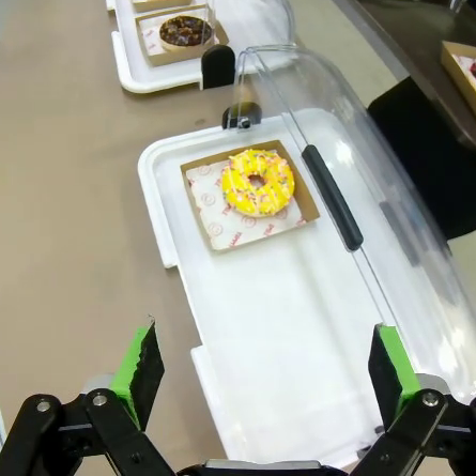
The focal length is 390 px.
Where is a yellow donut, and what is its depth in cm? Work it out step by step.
Position in the image: (255, 200)
Edges: (221, 182), (293, 182)
Size in the image = 293 - 221 = 72 px
Real size ≈ 9.1 cm
Distance from the camera = focal length · real size / size in the image = 390 · 9.1 / 72 = 49.3 cm
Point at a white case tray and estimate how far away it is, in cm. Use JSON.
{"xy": [246, 21], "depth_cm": 68.6}
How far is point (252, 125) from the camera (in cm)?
52.8
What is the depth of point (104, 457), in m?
0.355
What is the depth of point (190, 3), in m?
0.698
